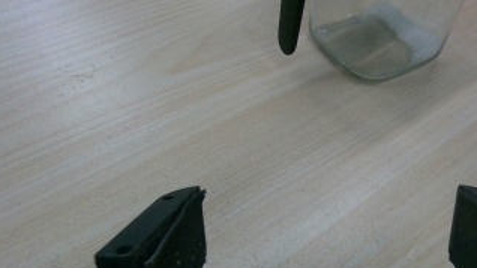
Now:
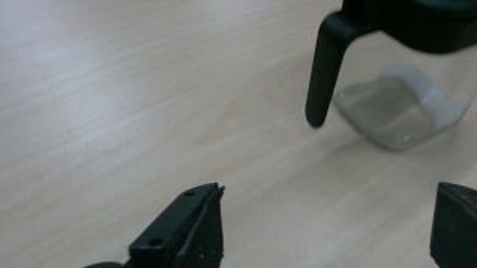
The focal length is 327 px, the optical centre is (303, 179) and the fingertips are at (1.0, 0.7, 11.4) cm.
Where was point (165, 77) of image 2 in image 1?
[144, 9]
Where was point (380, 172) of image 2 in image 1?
[352, 102]
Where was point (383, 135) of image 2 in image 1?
[360, 68]
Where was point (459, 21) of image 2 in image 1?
out of view
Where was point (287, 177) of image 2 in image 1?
[260, 103]
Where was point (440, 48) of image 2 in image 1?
out of view
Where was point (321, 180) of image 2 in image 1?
[294, 106]
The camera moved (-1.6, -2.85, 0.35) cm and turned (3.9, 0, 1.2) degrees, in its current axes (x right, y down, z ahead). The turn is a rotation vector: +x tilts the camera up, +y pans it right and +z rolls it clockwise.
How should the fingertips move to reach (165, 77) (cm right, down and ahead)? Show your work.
Match in image 1: (144, 9)
Lens distortion: small
Without the rotation = (144, 9) rotated by (-3.9, 0, -1.2) degrees = (146, 40)
Shift in y = 40 - 77 = -37 px
Pixels from centre = 40 - 179 = -139 px
Depth = (focal length · move down - pixels from centre · move ahead) / shift = (327 · (-2.85) - (-139) · 0.35) / (-37) = (-931.95 - (-48.65)) / (-37) = -883.3 / (-37) = 23.9 cm
Right of the camera = (x - centre x) · depth / focal length = (165 - 303) · 23.9 / 327 = -10.1 cm
Down from the camera = (y - centre y) · depth / focal length = (77 - 179) · 23.9 / 327 = -7.5 cm
From the fingertips = (right, down, depth) - fingertips = (-10.1, -7.5, 23.9) - (1.0, 0.7, 11.4) = (-11.1, -8.2, 12.5) cm
Would closing now pinch that exact spot? no
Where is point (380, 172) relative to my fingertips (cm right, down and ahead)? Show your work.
Match in image 1: (352, 102)
Lens distortion: small
Without the rotation = (352, 102) rotated by (-3.9, 0, -1.2) degrees = (350, 124)
Shift in y = 124 - 172 = -48 px
Pixels from centre = 124 - 179 = -55 px
Depth = (focal length · move down - pixels from centre · move ahead) / shift = (327 · (-2.85) - (-55) · 0.35) / (-48) = (-931.95 - (-19.25)) / (-48) = -912.7 / (-48) = 19.0 cm
Right of the camera = (x - centre x) · depth / focal length = (380 - 303) · 19.0 / 327 = 4.5 cm
Down from the camera = (y - centre y) · depth / focal length = (172 - 179) · 19.0 / 327 = -0.4 cm
From the fingertips = (right, down, depth) - fingertips = (4.5, -0.4, 19.0) - (1.0, 0.7, 11.4) = (3.5, -1.1, 7.6) cm
Would closing now pinch that exact spot? no
